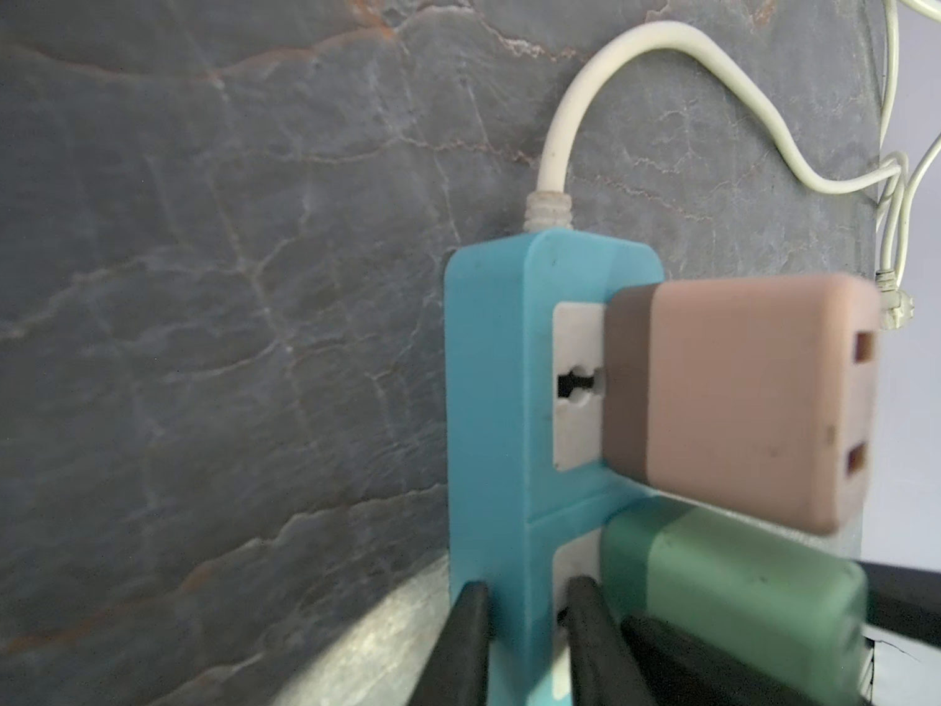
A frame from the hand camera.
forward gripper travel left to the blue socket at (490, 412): 1.3 centimetres
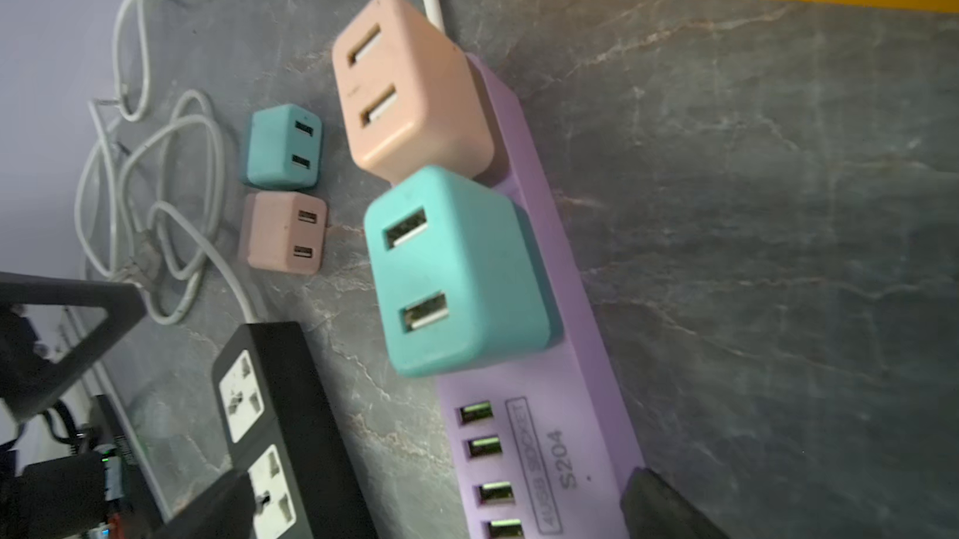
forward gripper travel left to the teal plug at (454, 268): 1.2 centimetres
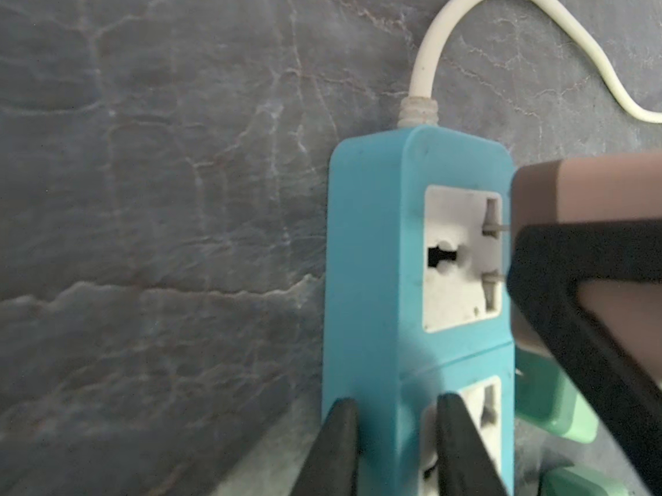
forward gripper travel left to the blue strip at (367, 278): 1.7 centimetres
